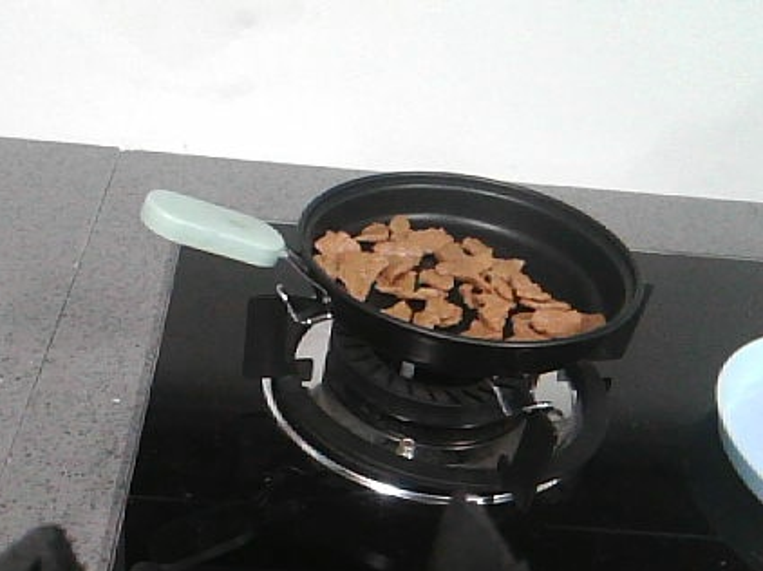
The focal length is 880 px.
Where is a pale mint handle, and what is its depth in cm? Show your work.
Position in the image: (197, 224)
Edges: (143, 208), (284, 250)
Apparent size = √((284 - 143)² + (250 - 208)²) = 147 px
Actual size ≈ 6.3 cm
Distance from the camera = focal length × actual size / apparent size = 880 × 6.3 / 147 = 37.7 cm
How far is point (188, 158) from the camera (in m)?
0.683
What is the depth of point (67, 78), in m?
0.655
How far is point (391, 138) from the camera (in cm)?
67.8
